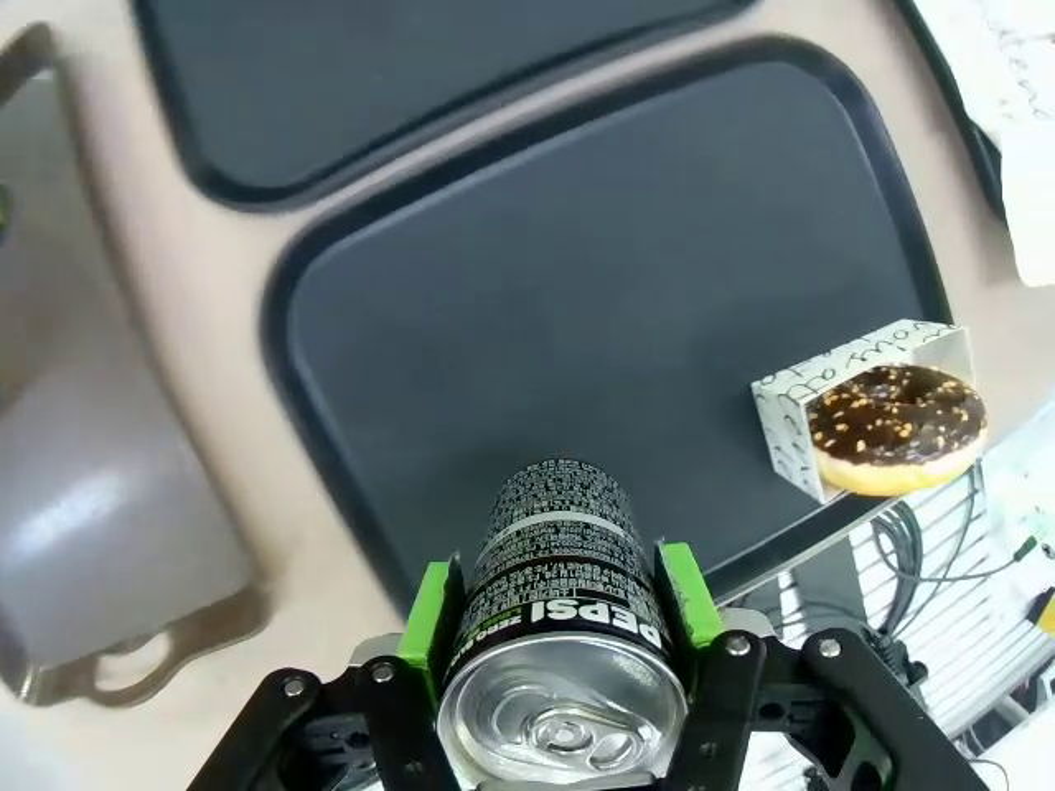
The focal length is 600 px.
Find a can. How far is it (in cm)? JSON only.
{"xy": [564, 633], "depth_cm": 9.6}
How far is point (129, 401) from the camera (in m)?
0.273
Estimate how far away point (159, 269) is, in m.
0.266
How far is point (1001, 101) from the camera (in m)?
0.237
